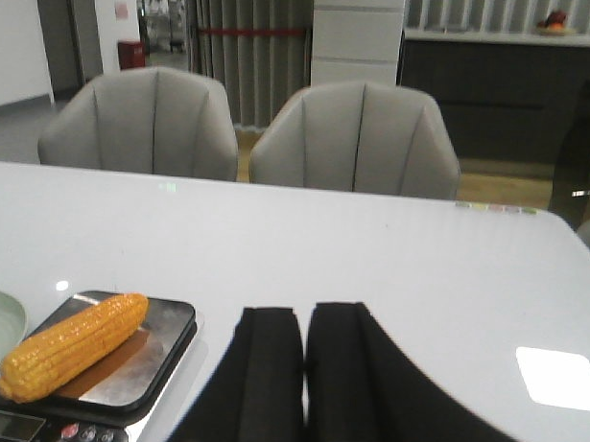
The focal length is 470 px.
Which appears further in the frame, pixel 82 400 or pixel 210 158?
pixel 210 158

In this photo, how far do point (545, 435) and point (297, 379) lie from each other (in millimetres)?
410

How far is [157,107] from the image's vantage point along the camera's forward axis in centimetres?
121.8

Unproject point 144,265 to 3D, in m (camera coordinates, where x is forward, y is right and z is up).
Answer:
(0.631, -0.201, -0.059)

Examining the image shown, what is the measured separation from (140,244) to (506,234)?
55.8 cm

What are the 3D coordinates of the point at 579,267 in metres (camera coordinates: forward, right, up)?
(0.662, 0.393, -0.065)

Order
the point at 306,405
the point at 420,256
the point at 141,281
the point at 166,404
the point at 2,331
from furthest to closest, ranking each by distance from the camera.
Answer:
the point at 420,256 → the point at 141,281 → the point at 2,331 → the point at 166,404 → the point at 306,405

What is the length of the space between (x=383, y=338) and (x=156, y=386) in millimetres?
347

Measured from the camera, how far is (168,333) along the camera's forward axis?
1.462 feet

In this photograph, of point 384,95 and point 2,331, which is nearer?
point 2,331

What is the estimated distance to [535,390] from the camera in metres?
0.451

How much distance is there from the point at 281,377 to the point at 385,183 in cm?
108.5

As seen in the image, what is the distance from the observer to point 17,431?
0.362 m

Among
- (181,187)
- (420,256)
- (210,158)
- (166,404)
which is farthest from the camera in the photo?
(210,158)

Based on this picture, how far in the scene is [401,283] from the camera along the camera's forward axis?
612mm

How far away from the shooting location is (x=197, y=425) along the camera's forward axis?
7.2cm

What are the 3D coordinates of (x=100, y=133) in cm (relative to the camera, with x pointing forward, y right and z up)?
(120.2, -49.5, 22.2)

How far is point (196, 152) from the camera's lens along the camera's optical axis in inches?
46.26

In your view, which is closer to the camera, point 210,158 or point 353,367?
point 353,367

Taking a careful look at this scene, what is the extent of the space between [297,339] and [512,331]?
503mm

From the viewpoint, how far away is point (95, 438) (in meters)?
0.360

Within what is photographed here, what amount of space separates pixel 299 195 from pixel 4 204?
50.2 centimetres

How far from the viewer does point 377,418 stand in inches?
3.09
